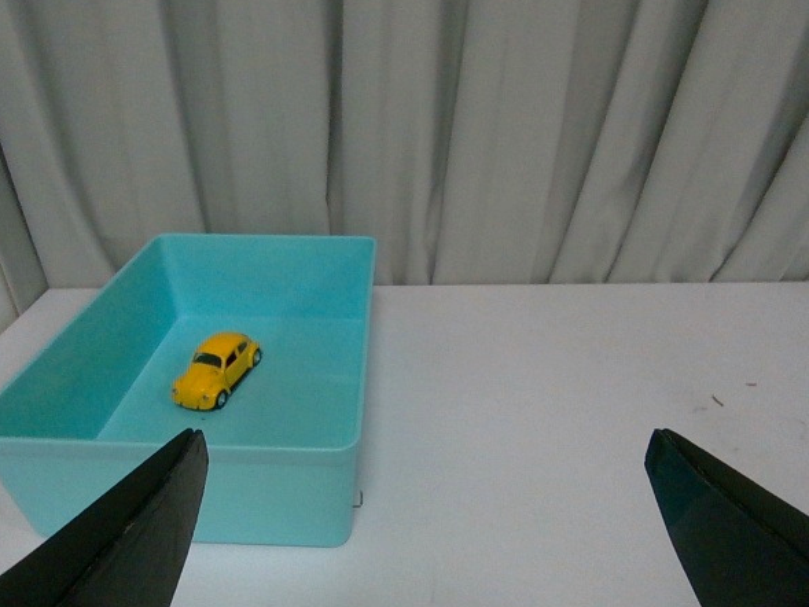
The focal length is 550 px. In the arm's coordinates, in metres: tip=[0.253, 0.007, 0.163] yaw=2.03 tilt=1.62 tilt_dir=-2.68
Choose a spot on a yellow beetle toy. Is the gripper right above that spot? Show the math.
Yellow beetle toy: at (216, 370)
Spot straight below the gripper: below the image
Offset right in the image ~ -0.136 m
Offset up in the image ~ 0.315 m
Image right, in the arm's axes = (cos(yaw), sin(yaw)) = (cos(2.03), sin(2.03)) = (-0.443, 0.896)
Image up, in the arm's axes = (-sin(yaw), cos(yaw)) = (-0.896, -0.443)
Move = offset right * image right + offset up * image up = -0.136 * (-0.443, 0.896) + 0.315 * (-0.896, -0.443) = (-0.222, -0.261) m
Goal = tip + move = (0.253, 0.007) + (-0.222, -0.261) = (0.031, -0.254) m
Length of the move = sqrt((-0.222)**2 + (-0.261)**2) = 0.343 m
Lined up (within 0.02 m)? 0.343 >= 0.02, so no
